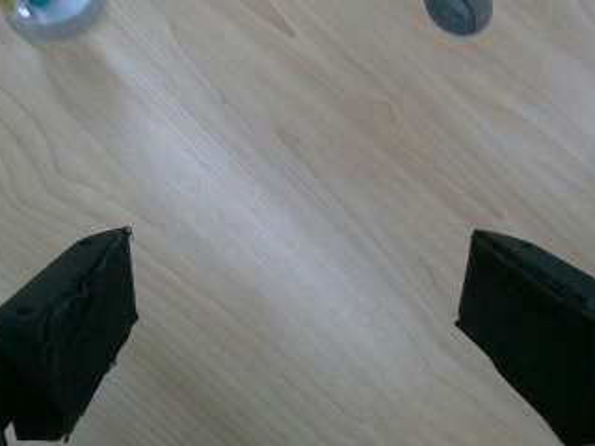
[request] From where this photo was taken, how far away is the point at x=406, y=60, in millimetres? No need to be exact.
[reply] 269
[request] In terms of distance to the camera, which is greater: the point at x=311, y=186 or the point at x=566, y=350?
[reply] point at x=311, y=186
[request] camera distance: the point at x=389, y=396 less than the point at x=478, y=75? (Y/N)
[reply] Y.
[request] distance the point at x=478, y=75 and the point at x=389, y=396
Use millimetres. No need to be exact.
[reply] 214
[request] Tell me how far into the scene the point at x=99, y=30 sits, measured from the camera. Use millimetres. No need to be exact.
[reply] 227
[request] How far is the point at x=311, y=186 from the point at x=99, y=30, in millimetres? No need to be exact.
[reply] 155
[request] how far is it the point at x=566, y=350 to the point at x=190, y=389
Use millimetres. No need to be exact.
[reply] 187
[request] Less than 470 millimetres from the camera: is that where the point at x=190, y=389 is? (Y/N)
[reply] Y.
